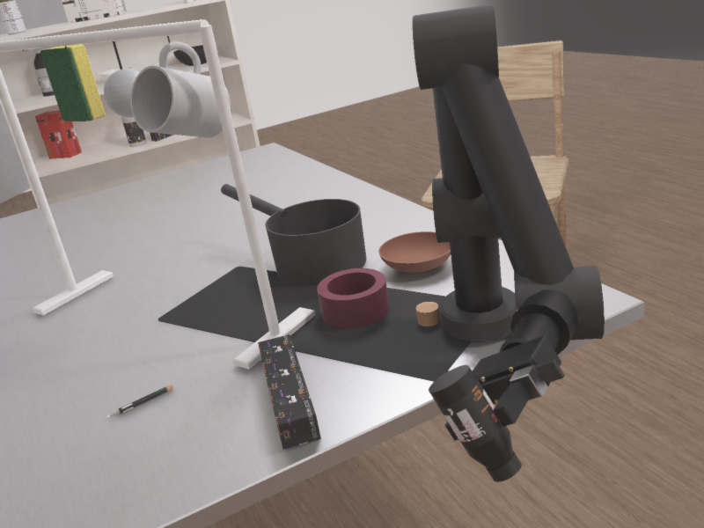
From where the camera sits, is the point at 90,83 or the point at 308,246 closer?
the point at 90,83

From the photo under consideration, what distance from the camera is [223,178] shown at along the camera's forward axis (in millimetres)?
1905

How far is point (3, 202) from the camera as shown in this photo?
4.838m

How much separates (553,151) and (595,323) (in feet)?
11.164

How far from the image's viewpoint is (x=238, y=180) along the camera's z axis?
3.121 ft

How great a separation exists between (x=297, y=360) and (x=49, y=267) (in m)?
0.800

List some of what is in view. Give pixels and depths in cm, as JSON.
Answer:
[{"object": "cylinder", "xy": [428, 313], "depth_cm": 102.2}, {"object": "bowl", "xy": [414, 252], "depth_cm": 126.3}]

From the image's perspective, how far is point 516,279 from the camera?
0.825 m

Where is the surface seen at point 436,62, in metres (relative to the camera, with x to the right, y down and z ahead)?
(0.098, -0.232, 0.815)

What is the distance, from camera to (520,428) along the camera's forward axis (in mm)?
1913

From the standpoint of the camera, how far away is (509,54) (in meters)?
2.388

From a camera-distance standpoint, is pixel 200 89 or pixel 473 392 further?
pixel 200 89

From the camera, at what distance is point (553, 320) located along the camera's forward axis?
2.541 ft

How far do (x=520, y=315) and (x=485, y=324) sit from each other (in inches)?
6.39

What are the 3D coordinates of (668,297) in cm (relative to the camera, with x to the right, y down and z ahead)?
(107.3, 11.2, 240.7)

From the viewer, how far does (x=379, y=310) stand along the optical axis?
1.065 meters

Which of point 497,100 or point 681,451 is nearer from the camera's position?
point 497,100

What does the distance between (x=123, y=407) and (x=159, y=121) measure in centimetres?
38.9
